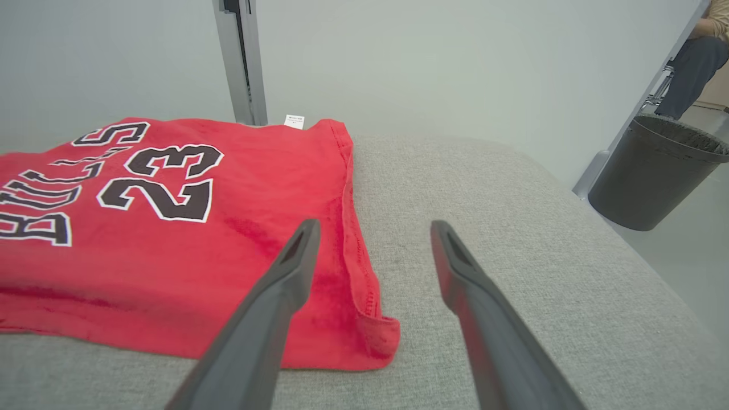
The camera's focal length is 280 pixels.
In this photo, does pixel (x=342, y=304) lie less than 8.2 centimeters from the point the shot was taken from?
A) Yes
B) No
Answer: B
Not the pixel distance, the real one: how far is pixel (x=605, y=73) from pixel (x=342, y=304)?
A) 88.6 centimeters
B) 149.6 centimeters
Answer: A
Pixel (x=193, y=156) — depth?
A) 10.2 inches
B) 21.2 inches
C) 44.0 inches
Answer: A
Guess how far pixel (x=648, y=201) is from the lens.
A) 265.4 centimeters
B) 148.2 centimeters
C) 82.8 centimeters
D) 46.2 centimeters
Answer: C
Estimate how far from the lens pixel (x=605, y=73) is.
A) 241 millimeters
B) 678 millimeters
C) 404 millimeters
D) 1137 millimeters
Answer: B
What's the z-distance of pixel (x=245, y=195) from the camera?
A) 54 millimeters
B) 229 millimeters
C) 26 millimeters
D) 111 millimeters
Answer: B
